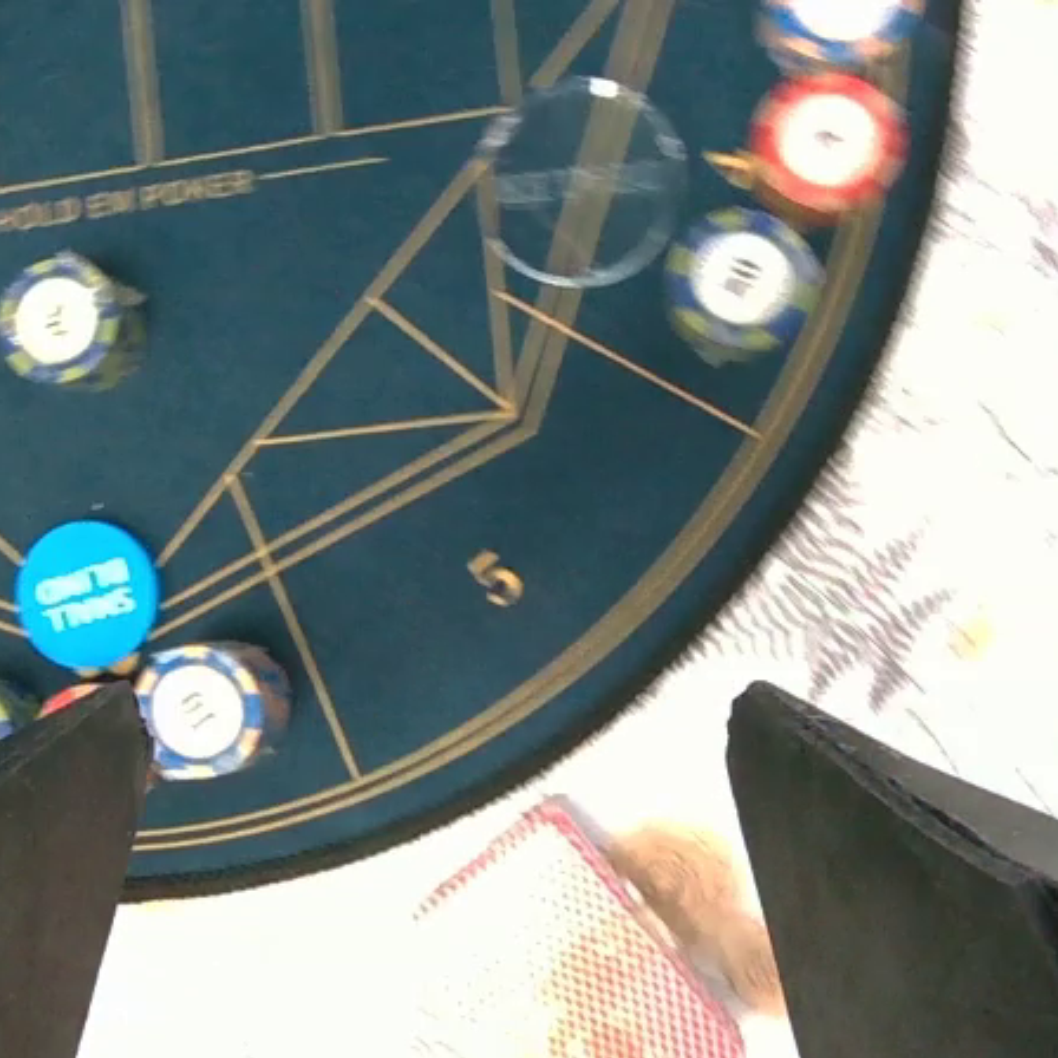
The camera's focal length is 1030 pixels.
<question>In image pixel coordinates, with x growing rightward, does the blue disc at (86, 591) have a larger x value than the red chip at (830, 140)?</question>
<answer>No.</answer>
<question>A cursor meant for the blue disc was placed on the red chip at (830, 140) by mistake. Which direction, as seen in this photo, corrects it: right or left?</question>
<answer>Left.</answer>
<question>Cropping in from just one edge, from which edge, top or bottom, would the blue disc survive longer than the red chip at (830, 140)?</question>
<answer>Top.</answer>
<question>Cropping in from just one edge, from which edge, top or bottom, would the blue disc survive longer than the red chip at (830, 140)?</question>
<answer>Top.</answer>
